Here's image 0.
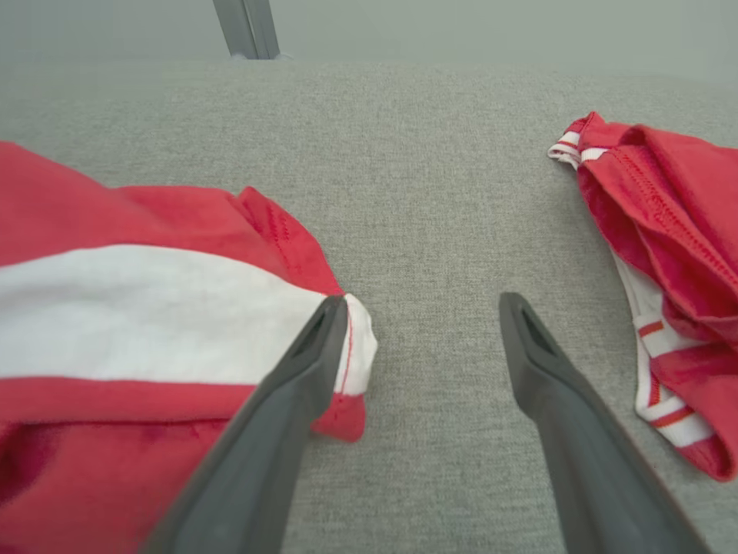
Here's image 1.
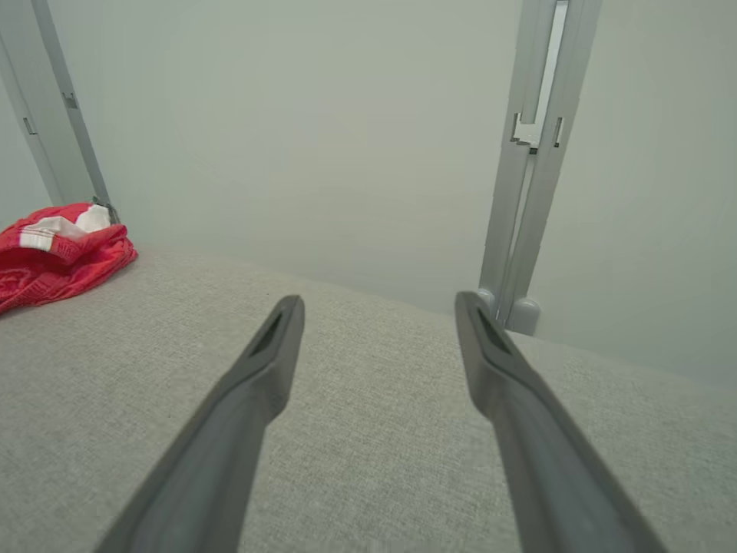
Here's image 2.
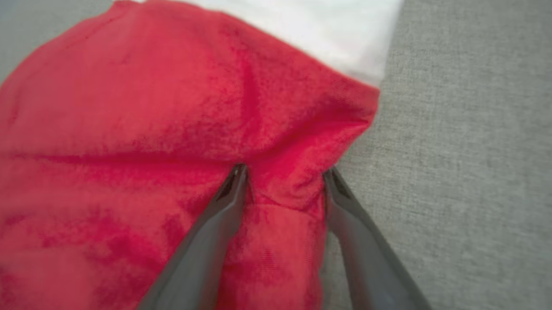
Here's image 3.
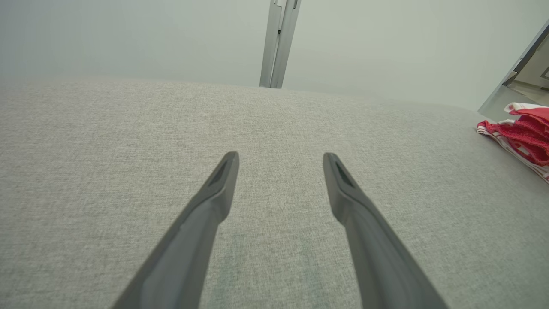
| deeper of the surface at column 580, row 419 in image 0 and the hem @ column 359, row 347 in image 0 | The hem @ column 359, row 347 in image 0. |
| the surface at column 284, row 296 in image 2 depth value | 80 millimeters. |
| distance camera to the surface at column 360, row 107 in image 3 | 359 millimeters. |
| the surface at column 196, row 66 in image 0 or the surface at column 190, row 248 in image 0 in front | The surface at column 190, row 248 in image 0. |
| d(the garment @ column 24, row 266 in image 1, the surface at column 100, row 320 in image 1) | 97 millimeters. |
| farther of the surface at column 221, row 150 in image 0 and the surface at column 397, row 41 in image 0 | The surface at column 397, row 41 in image 0. |
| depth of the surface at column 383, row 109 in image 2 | 107 millimeters. |
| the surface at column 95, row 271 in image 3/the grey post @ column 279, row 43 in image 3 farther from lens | The grey post @ column 279, row 43 in image 3. |
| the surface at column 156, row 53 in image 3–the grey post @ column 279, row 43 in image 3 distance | 335 millimeters. |
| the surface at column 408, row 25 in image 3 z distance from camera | 633 millimeters. |
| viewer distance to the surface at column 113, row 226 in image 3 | 131 millimeters. |
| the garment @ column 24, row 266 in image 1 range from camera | 333 millimeters. |
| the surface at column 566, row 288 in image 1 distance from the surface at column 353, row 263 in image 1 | 355 millimeters. |
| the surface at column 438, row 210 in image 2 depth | 87 millimeters. |
